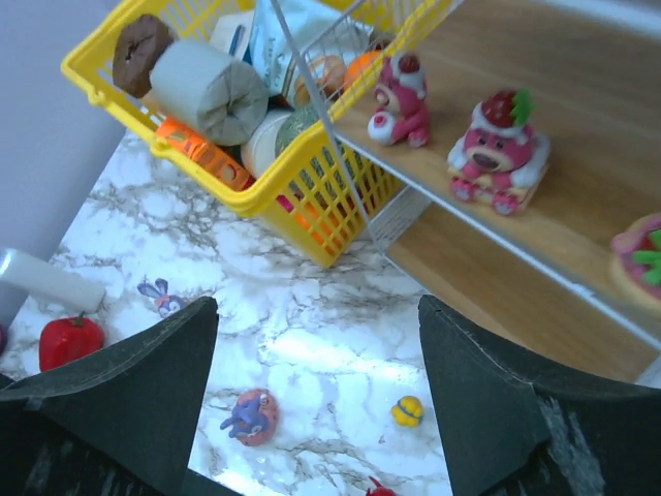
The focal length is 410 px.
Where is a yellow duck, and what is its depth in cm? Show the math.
Location: (407, 412)
Endpoints: (398, 401), (420, 423)
Size in pixels = √((420 − 398)² + (423 − 401)²) = 31 px
True size ≈ 3.0 cm
Distance from the camera = focal length × true size / size in pixels = 410 × 3.0 / 31 = 39.7 cm
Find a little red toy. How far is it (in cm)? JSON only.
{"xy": [67, 340], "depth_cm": 56.9}
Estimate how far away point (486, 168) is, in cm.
22.5
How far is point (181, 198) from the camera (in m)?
0.71
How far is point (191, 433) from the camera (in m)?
0.12
